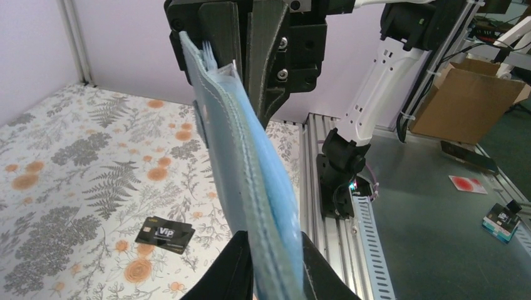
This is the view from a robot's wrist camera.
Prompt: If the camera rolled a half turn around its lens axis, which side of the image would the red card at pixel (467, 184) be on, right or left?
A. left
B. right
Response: A

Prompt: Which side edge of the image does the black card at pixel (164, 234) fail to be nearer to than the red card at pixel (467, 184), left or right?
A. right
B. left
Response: A

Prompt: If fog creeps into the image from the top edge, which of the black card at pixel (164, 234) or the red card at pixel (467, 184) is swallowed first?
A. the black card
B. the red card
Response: B

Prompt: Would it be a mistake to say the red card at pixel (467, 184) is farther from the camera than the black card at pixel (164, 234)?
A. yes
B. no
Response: B

